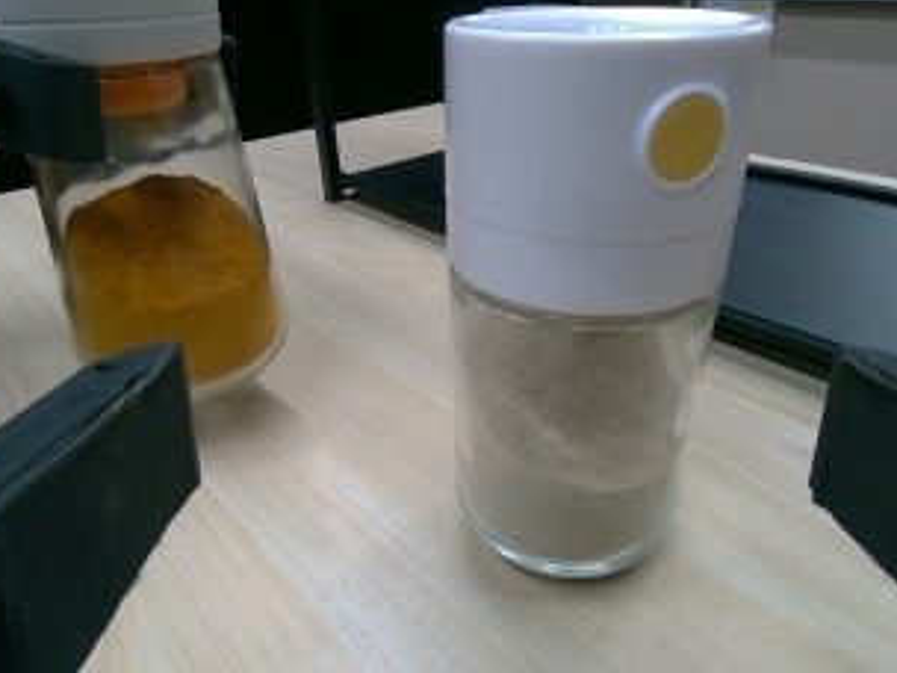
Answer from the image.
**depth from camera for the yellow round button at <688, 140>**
The depth is 11.0 cm.

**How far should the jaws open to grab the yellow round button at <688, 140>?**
Close to 1.4 cm.

